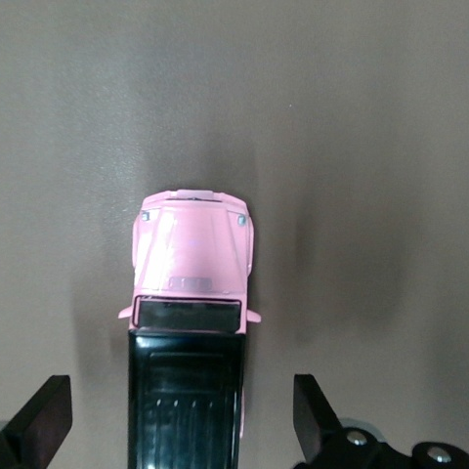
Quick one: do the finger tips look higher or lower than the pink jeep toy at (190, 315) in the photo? lower
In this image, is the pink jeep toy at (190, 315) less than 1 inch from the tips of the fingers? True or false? false
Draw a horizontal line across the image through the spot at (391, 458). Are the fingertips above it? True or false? true
